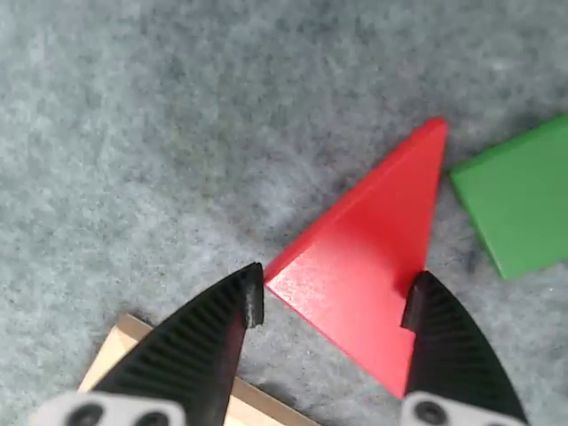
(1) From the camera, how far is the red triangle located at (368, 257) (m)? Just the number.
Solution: 0.113
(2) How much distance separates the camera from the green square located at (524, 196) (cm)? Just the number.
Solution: 10.6
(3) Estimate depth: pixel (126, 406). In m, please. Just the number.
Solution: 0.073
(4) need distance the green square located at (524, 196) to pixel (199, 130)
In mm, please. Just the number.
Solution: 93
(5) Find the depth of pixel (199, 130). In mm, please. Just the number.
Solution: 124
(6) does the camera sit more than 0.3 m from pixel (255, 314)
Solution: No.
